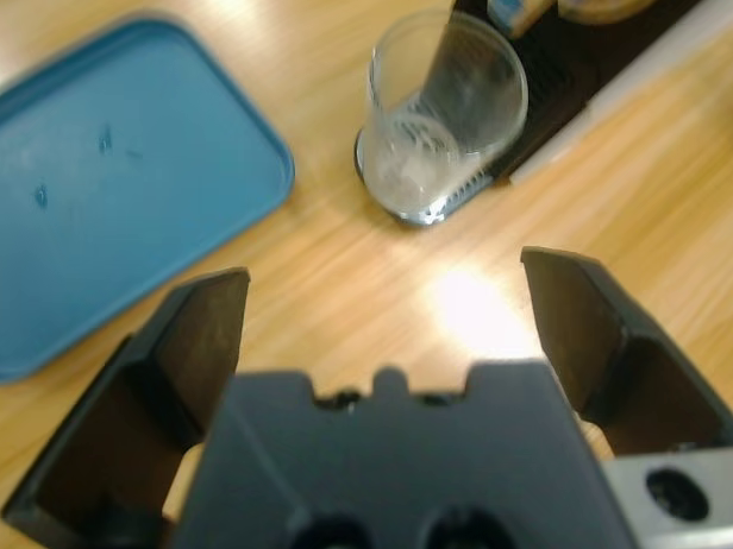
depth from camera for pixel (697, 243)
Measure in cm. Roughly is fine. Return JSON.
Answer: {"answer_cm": 29}
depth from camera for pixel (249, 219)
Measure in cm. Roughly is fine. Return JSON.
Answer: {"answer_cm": 24}
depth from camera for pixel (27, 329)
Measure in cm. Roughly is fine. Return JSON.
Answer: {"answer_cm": 22}
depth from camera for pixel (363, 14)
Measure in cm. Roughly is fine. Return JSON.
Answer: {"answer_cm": 28}
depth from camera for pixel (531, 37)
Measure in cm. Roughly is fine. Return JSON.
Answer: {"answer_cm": 16}
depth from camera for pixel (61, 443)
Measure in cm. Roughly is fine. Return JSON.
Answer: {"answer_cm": 6}
